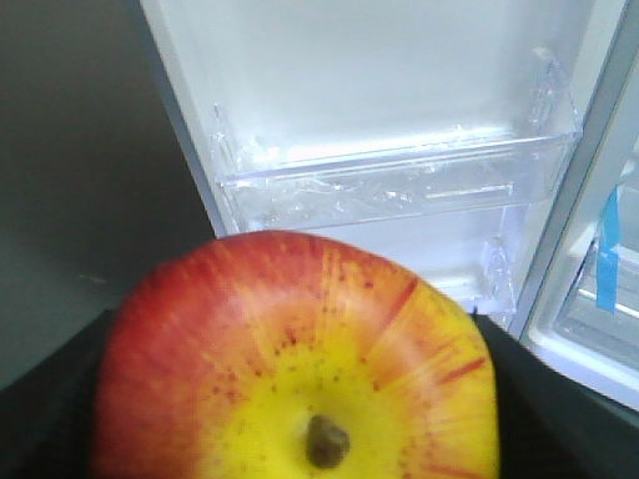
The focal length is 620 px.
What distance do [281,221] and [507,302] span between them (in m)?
0.353

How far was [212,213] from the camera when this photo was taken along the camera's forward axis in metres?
0.550

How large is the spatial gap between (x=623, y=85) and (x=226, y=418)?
21.59 inches

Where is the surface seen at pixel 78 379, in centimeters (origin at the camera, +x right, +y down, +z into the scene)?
(-3.3, 1.9, 8.5)

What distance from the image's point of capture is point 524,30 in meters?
0.470

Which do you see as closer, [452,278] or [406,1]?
[406,1]

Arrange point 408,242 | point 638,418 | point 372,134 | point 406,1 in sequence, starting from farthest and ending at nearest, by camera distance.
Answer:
point 638,418
point 408,242
point 372,134
point 406,1

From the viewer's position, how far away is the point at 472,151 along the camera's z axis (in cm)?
50.1

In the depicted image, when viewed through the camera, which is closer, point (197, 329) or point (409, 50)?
point (197, 329)

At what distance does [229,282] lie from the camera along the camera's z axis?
0.092m

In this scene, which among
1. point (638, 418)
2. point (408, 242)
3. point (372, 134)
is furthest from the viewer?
point (638, 418)

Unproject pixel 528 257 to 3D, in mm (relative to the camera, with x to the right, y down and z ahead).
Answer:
(247, 21, 744)

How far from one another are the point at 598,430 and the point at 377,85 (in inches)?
17.69

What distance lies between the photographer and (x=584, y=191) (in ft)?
2.159

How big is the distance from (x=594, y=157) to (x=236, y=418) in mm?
602

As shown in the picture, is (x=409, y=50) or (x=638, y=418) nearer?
(x=409, y=50)

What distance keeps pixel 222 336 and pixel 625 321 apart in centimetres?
89.8

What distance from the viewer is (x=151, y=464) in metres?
0.081

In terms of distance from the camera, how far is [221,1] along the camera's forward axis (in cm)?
42.1

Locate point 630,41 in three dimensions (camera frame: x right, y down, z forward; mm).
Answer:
(250, -160, 501)

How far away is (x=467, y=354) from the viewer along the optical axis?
3.64 inches

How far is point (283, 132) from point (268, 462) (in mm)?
466

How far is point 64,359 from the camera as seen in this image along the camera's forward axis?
0.090 meters
